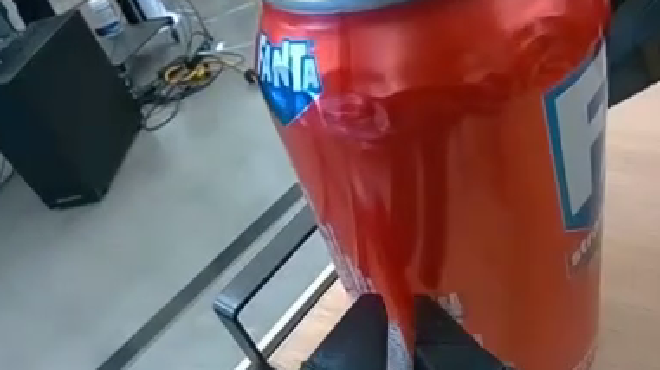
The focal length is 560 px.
Q1. depth from camera for the spot at pixel (226, 305)
Options: 31 centimeters | 9 centimeters | 17 centimeters
A1. 17 centimeters

Q2. Ranking the spot at pixel (231, 49) and the spot at pixel (567, 317) by distance from the camera, which comes out farther?
Options: the spot at pixel (567, 317) | the spot at pixel (231, 49)
A2. the spot at pixel (231, 49)

Q3. Who's farther from the camera here, the spot at pixel (189, 23) or the spot at pixel (168, 203)?
Options: the spot at pixel (168, 203) | the spot at pixel (189, 23)
A3. the spot at pixel (189, 23)

Q4. Looking at this photo, what's the depth of the spot at pixel (161, 237)?
Options: 386 centimeters | 191 centimeters
A4. 191 centimeters

Q5. How far is the spot at pixel (226, 305) away from the spot at pixel (231, 49)?
Options: 289 centimeters | 632 centimeters | 1381 centimeters
A5. 289 centimeters

Q6. Tell me how far it is between the spot at pixel (132, 258) and the spot at pixel (567, 317).
Options: 109 centimeters | 190 centimeters
A6. 190 centimeters

